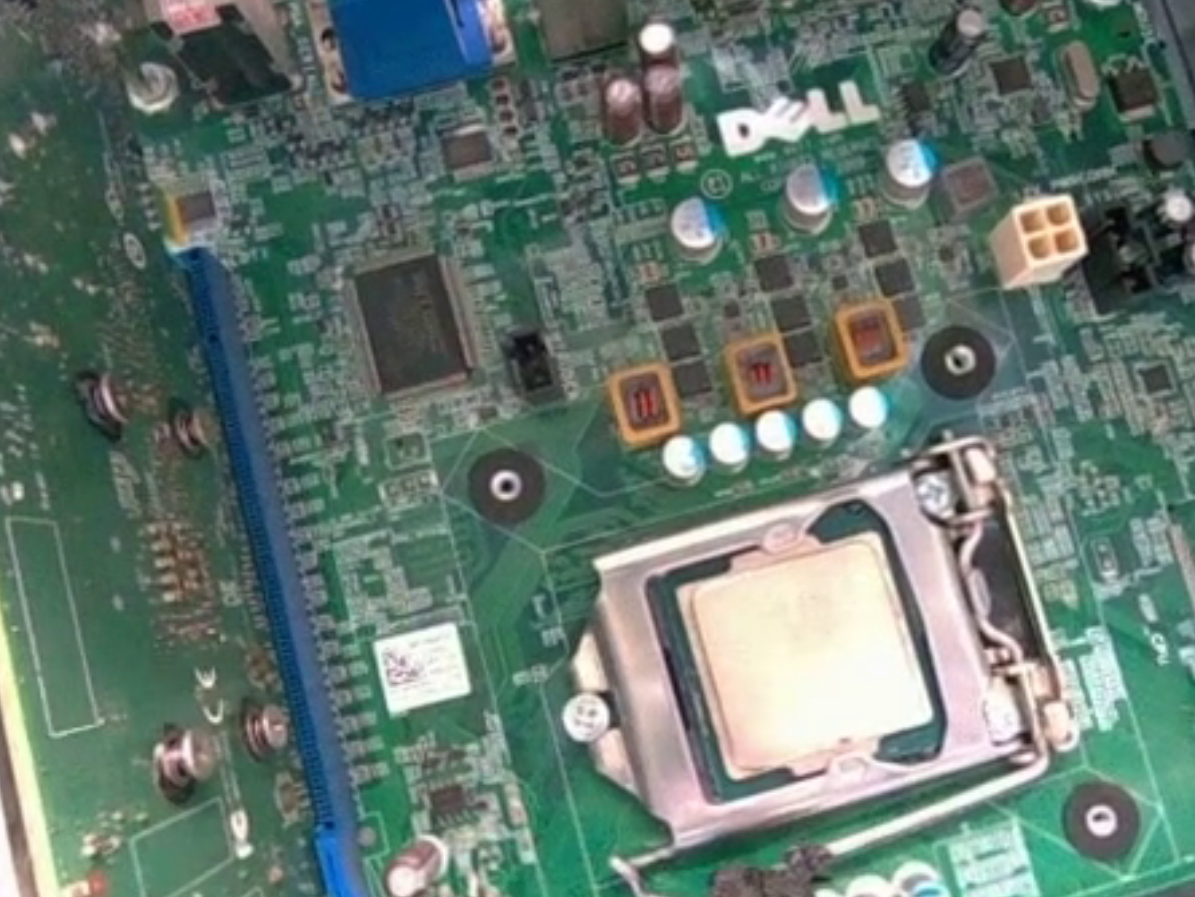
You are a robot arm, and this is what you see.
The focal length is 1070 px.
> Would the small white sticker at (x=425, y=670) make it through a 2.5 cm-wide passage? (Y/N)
Y
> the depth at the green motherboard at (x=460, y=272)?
17.1 cm
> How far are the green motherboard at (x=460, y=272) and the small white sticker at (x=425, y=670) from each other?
6.3 cm
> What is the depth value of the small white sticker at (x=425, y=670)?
16.4 cm
